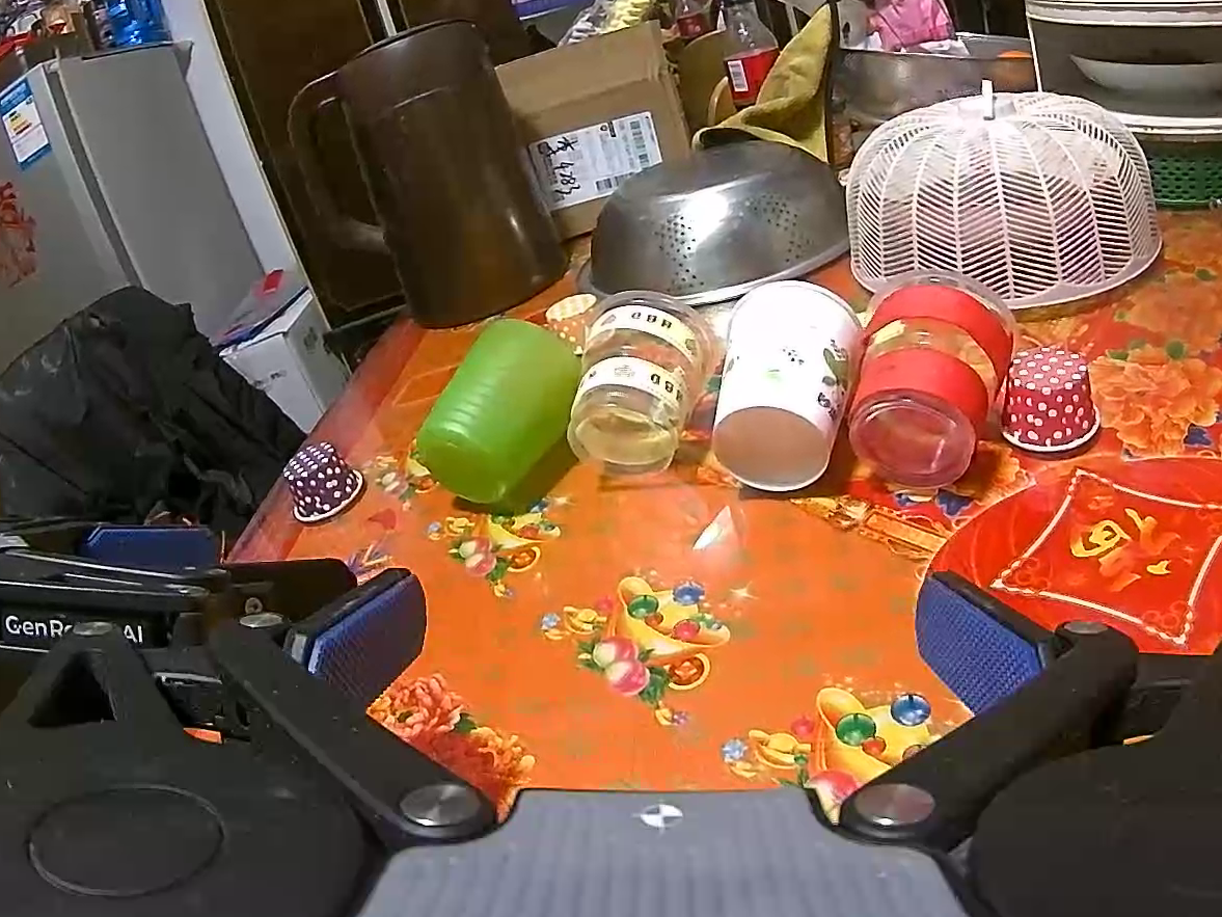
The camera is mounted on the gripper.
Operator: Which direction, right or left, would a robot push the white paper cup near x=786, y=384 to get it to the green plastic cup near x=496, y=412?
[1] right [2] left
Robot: 2
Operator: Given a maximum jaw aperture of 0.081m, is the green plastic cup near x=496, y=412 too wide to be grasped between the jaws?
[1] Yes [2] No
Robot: 2
